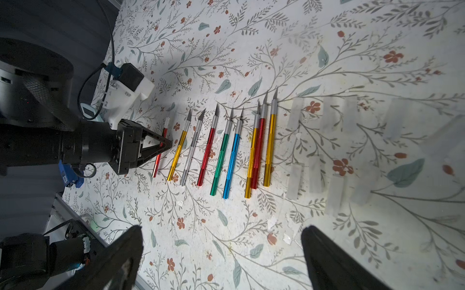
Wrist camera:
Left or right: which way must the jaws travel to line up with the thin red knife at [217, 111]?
left

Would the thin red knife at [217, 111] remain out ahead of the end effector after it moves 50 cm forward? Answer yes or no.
No

